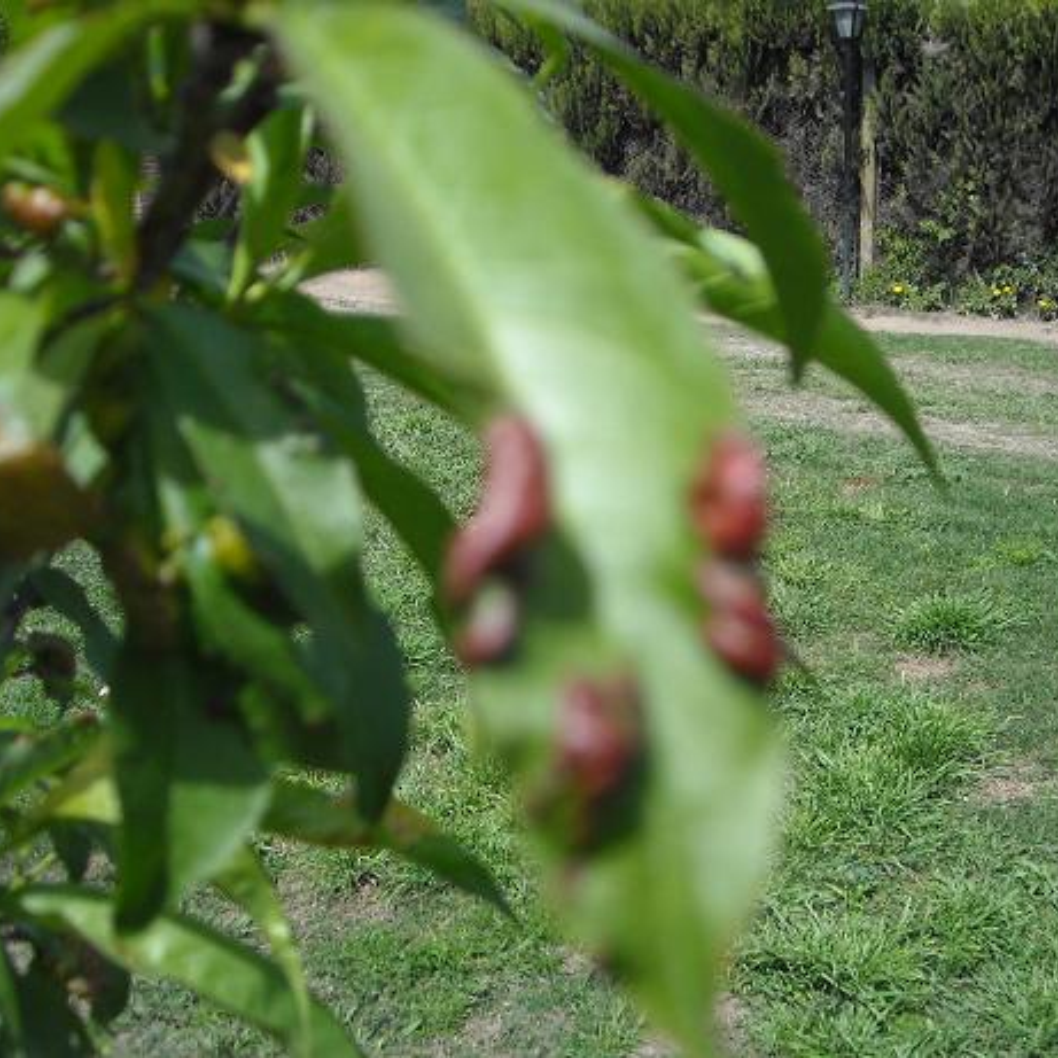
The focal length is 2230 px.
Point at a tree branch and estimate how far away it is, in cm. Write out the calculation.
Location: (196, 141)
Opposite edges: (143, 288), (242, 30)
Size in pixels = sqrt((242 - 143)**2 + (288 - 30)**2) = 276 px
Actual size ~ 5.4 cm
Distance from the camera = focal length * actual size / size in pixels = 2230 * 5.4 / 276 = 43.6 cm
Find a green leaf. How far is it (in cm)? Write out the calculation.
Location: (290, 526)
Opposite edges: (180, 306), (395, 779)
Size in pixels = sqrt((395 - 180)**2 + (779 - 306)**2) = 520 px
Actual size ~ 10.0 cm
Distance from the camera = focal length * actual size / size in pixels = 2230 * 10.0 / 520 = 42.9 cm
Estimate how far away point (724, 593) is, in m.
0.33
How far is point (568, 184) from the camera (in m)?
0.35
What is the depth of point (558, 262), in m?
0.34
